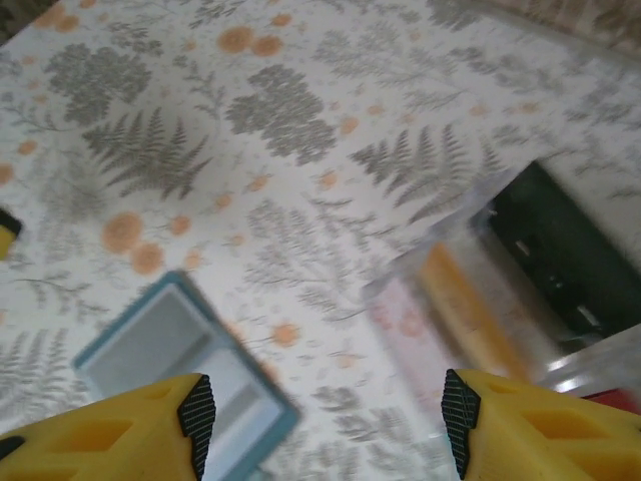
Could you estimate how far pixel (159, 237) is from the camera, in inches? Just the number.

13.5

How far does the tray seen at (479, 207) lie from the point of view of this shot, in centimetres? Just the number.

21.7

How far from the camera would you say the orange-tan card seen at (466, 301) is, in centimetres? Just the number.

21.5

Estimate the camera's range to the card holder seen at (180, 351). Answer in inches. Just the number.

11.3

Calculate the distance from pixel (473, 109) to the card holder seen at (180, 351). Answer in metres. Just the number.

0.309

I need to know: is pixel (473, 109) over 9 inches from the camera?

yes

